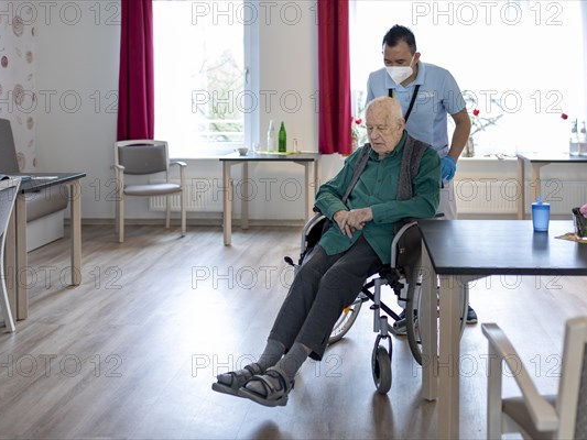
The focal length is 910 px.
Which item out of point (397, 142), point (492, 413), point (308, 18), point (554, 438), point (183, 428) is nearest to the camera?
point (554, 438)

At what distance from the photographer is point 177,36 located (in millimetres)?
7714

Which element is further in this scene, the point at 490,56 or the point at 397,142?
the point at 490,56

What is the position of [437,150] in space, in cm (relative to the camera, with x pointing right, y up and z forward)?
(66, 32, 417)

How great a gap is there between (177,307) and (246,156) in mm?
2235

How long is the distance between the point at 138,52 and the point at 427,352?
4.87m

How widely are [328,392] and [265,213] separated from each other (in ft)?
14.2

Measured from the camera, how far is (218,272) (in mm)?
5745

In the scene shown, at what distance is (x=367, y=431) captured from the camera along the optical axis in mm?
3022

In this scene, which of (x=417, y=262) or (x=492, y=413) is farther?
(x=417, y=262)

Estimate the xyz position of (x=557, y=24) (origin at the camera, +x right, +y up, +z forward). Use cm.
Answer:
(212, 157, 730)

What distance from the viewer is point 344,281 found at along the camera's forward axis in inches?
131

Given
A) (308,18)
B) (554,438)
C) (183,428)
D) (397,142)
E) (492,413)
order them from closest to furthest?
(554,438)
(492,413)
(183,428)
(397,142)
(308,18)

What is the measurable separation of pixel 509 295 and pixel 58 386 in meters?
2.60

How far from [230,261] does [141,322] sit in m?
1.69

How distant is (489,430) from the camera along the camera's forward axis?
2.13 metres

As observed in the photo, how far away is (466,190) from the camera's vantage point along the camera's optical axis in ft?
24.4

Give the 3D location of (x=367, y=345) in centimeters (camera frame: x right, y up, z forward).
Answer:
(33, -56, 406)

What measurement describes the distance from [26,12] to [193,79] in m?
1.46

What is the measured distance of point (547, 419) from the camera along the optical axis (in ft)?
5.49

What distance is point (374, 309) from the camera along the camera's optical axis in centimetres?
346

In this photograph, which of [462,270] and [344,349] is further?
[344,349]

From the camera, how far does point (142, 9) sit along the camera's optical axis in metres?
7.41
